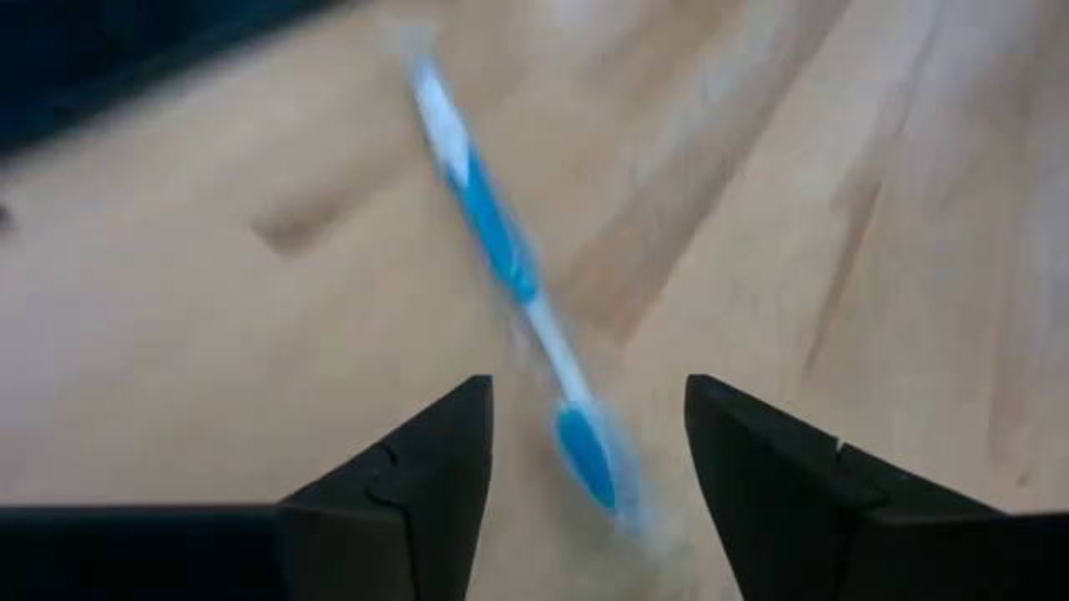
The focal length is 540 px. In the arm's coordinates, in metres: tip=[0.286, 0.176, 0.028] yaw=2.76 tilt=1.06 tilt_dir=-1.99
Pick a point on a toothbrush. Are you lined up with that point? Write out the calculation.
Toothbrush: pixel (603, 464)
Going straight down, the gripper lands at: (573, 455)
Error right in the picture ~ 0.007 m
Error up in the picture ~ -0.001 m
Picture right, in the arm's axes = (cos(yaw), sin(yaw)) = (cos(2.76), sin(2.76)) = (-0.928, 0.372)
Picture up, in the arm's axes = (-sin(yaw), cos(yaw)) = (-0.372, -0.928)
Move = error right * picture right + error up * picture up = 0.007 * (-0.928, 0.372) + (-0.001) * (-0.372, -0.928) = (-0.006, 0.004) m
New position = tip + move = (0.286, 0.176) + (-0.006, 0.004) = (0.280, 0.180) m
Length of the move = sqrt((-0.006)**2 + 0.004**2) = 0.007 m
Lined up (within 0.02 m)? 0.007 < 0.02, so yes
